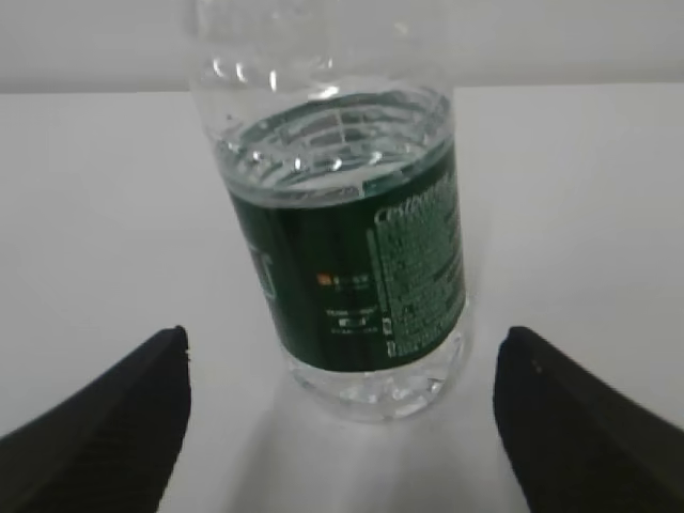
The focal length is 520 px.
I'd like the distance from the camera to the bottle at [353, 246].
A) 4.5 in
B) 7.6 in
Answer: A
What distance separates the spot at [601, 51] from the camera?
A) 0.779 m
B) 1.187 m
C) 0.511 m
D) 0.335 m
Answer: D
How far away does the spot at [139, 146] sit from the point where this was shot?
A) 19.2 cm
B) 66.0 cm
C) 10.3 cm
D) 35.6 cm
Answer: D
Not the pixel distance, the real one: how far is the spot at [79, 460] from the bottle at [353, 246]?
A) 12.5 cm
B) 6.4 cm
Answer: B
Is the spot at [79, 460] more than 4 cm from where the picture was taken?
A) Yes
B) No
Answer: A
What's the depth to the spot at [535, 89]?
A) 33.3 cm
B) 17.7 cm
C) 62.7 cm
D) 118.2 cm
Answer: A
